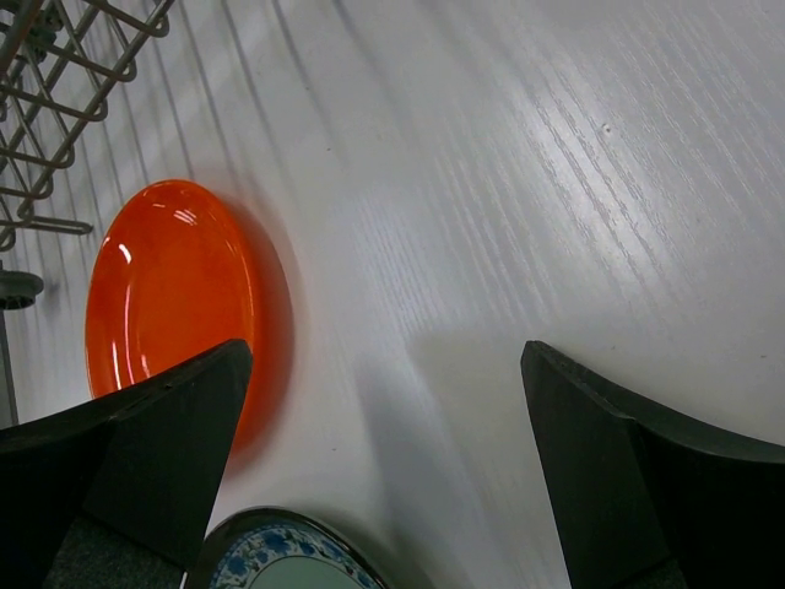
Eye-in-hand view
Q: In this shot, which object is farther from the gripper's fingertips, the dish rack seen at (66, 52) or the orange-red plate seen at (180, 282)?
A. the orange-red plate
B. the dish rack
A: B
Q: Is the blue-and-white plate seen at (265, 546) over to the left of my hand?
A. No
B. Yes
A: B
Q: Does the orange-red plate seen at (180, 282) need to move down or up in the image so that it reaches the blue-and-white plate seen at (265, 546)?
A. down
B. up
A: A
